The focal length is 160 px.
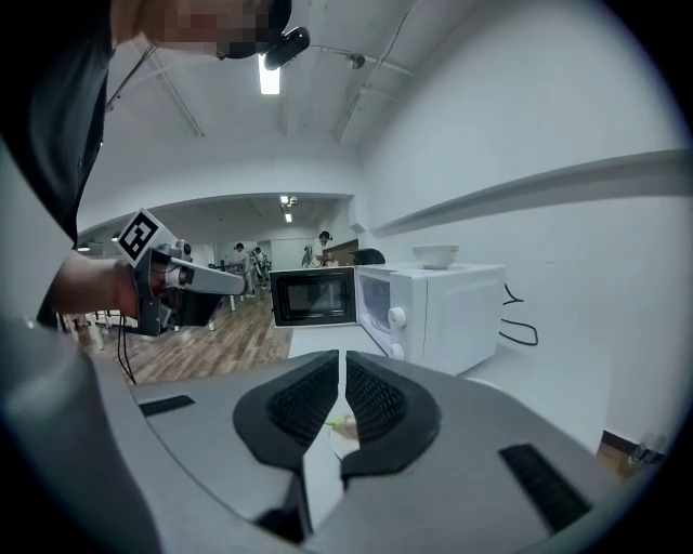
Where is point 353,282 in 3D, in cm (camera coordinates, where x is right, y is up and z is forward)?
(4.3, -4.2, 66.6)

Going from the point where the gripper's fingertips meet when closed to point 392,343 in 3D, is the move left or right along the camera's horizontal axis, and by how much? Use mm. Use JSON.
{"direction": "right", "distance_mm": 112}

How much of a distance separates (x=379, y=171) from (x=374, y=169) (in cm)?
20.8

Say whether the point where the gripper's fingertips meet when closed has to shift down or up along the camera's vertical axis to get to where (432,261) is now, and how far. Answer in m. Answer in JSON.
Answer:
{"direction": "up", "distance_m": 0.075}

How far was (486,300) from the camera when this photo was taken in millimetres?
291

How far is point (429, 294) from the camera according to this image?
254 mm

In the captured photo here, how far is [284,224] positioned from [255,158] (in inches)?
110.19

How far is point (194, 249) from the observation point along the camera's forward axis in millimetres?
4112

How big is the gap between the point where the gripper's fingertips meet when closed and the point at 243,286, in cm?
16.7

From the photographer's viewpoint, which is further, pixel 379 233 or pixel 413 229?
pixel 379 233

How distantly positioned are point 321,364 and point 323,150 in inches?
131.20

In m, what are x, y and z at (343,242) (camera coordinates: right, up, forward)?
(0.018, 0.763, 4.145)

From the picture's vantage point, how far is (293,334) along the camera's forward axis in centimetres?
62.1

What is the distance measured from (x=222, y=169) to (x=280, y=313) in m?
2.923

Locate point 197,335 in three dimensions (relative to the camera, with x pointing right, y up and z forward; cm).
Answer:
(-225.6, -98.6, 194.8)

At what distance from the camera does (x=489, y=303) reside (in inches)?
11.62

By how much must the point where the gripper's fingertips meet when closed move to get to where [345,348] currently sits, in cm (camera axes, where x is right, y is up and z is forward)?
(1.6, -20.0, 40.6)

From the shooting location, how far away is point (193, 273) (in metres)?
0.161

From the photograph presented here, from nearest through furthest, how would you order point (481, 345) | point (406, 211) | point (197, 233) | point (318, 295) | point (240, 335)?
point (481, 345) < point (318, 295) < point (406, 211) < point (240, 335) < point (197, 233)

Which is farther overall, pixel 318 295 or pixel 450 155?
pixel 450 155

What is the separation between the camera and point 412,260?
76.92 inches

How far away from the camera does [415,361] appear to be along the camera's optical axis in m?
0.264

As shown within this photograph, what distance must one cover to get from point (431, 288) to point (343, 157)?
10.550ft

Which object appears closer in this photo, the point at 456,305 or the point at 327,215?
the point at 456,305

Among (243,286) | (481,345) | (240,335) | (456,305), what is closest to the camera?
(243,286)

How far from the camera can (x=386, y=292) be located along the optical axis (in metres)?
0.716

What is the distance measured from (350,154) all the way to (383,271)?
10.373 ft
